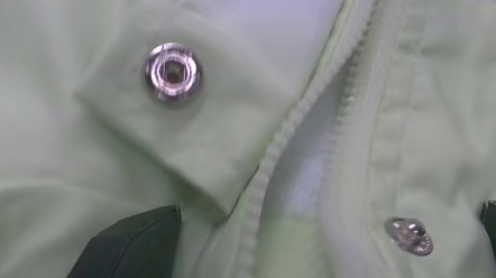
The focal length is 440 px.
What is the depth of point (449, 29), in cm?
11.0
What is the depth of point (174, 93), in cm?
9.0
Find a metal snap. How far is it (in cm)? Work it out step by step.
Position in the image: (173, 68)
Edge pixels: (159, 45), (185, 97)
Size in pixels = √((185 − 159)² + (97 − 45)²) = 58 px
Real size ≈ 1.2 cm
Depth = focal length × real size ÷ size in pixels = 440 × 1.2 ÷ 58 = 9.1 cm
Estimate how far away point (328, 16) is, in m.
0.100
